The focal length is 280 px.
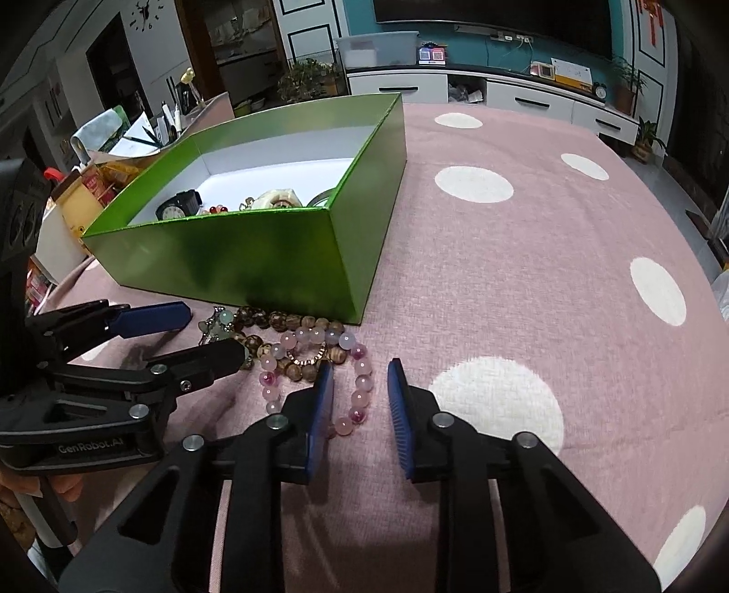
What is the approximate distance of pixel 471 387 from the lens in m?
0.119

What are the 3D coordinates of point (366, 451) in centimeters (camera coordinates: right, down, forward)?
(0.2, 6.7, 10.9)

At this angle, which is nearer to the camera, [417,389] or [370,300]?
[417,389]

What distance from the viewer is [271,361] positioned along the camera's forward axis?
0.132 metres

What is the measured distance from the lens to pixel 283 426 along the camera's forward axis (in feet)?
0.255

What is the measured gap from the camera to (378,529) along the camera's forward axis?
0.085m

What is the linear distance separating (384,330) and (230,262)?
0.087 metres

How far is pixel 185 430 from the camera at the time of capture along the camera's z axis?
121mm

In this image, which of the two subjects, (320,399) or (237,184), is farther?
(237,184)

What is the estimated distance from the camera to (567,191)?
20.4 centimetres

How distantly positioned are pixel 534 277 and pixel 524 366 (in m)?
0.063

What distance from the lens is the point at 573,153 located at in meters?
0.260

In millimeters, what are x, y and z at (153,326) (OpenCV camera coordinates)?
(-135, 19, 146)

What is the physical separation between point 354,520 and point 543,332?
0.131 metres

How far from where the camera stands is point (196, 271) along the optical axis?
5.73 inches

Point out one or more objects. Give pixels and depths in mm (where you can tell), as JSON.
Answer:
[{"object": "brown wooden bead bracelet", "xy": [278, 321]}, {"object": "pink bead bracelet", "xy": [360, 397]}, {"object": "pink dotted desk cloth", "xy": [524, 273], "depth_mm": 154}]

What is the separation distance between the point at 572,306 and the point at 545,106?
71.88 inches

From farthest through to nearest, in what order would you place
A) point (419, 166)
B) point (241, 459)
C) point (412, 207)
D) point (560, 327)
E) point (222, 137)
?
1. point (222, 137)
2. point (419, 166)
3. point (412, 207)
4. point (560, 327)
5. point (241, 459)
